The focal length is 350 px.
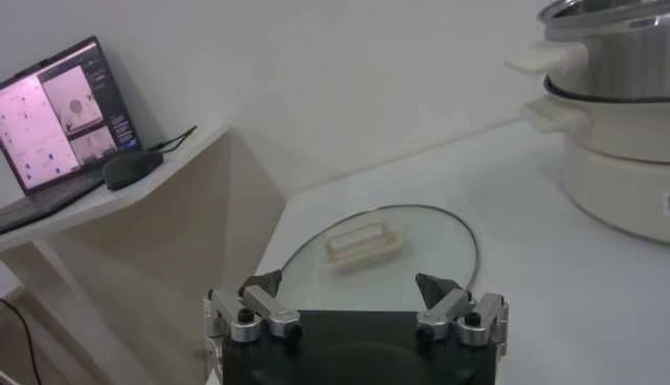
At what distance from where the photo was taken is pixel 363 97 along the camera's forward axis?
68.8cm

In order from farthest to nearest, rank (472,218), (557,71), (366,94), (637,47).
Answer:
(366,94), (472,218), (557,71), (637,47)

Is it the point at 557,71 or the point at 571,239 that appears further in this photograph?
the point at 571,239

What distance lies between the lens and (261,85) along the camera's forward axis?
0.70 metres

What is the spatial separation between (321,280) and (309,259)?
0.191 feet

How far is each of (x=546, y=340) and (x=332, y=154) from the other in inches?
21.13

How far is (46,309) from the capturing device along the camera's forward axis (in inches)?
30.83

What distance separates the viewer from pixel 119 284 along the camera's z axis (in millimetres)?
961

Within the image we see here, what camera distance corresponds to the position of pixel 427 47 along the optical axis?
2.089 feet

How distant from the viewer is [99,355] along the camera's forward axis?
88.6 centimetres

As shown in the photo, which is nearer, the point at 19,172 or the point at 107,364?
the point at 19,172

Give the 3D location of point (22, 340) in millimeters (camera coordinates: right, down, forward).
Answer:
(-897, 418, 976)

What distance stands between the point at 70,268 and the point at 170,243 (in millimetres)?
329

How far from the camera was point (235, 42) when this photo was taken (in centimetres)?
66.4

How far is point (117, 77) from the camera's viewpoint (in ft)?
2.35

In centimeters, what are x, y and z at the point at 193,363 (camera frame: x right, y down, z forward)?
(-45.9, 54.1, 109.1)

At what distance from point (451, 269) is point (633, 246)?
6.91 inches

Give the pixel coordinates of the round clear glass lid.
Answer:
(380, 256)
